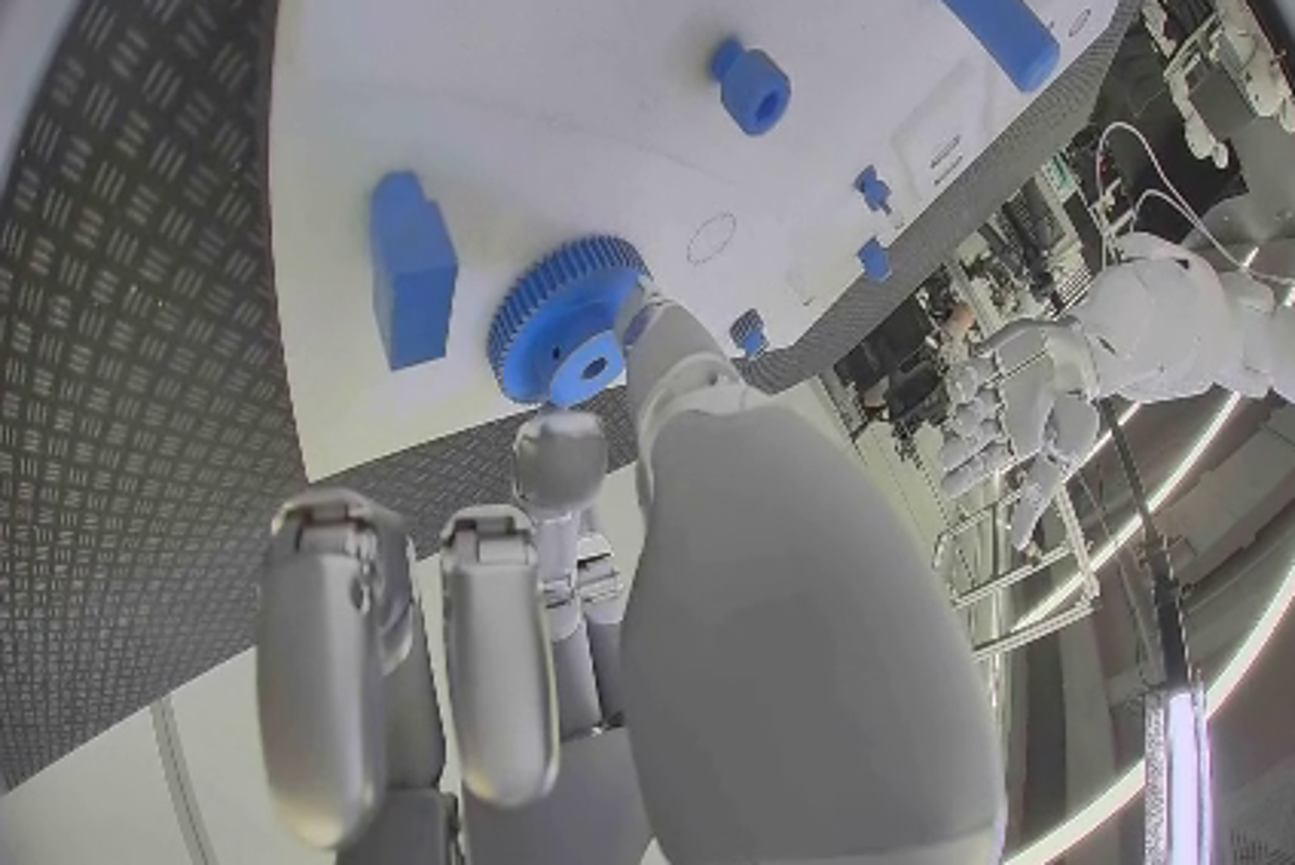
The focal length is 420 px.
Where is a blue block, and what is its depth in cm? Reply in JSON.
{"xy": [413, 264], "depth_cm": 5.3}
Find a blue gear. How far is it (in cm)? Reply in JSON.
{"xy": [551, 334], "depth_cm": 11.1}
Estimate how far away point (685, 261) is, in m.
0.142
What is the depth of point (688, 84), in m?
0.079
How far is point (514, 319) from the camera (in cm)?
10.3
